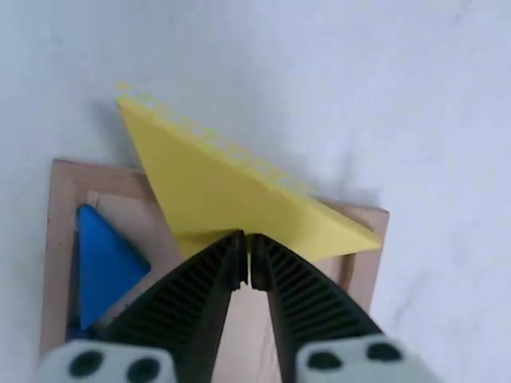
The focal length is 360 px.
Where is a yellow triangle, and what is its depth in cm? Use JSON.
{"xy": [213, 191], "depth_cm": 14.0}
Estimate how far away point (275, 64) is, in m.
0.15
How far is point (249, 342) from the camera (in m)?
0.17
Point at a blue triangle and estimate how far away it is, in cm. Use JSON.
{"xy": [112, 267], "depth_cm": 15.2}
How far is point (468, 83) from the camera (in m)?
0.15
